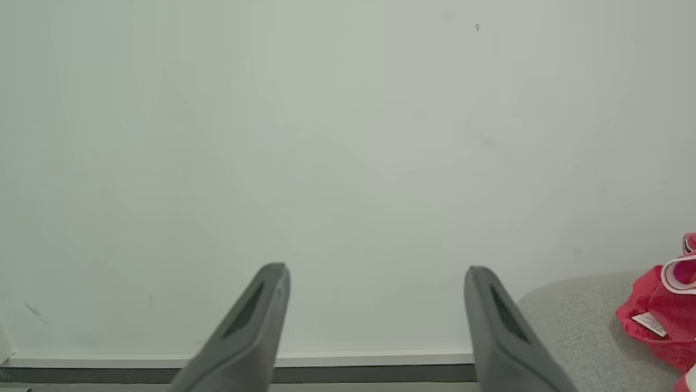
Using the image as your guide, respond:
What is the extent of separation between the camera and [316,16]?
24.98 inches

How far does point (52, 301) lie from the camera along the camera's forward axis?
876mm

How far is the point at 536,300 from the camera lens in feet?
1.447

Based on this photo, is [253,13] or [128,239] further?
[128,239]

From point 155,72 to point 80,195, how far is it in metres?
0.266

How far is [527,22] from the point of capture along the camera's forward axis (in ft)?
1.922

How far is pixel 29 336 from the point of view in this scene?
0.917 metres

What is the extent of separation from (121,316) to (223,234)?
11.66 inches

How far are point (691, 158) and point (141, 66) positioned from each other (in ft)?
2.648

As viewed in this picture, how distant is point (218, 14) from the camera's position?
658 mm

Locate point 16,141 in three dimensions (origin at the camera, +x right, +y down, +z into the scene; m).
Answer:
(-0.553, -0.089, 0.779)

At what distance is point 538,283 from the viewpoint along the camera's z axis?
2.266 feet

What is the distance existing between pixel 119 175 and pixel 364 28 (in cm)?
46.3

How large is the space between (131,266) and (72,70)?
1.086 feet

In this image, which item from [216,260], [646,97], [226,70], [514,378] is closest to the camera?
[514,378]

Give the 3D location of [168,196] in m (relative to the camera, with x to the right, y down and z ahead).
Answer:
(-0.298, 0.003, 0.759)

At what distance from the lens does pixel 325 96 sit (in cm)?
66.4

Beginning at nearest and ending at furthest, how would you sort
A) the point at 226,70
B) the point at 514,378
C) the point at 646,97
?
the point at 514,378
the point at 646,97
the point at 226,70

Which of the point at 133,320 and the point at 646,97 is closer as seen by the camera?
the point at 646,97

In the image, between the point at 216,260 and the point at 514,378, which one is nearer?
the point at 514,378

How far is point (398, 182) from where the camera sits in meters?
0.681

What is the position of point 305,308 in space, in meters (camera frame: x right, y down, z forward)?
(-0.080, 0.200, 0.780)

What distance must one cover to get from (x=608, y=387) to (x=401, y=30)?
0.497m
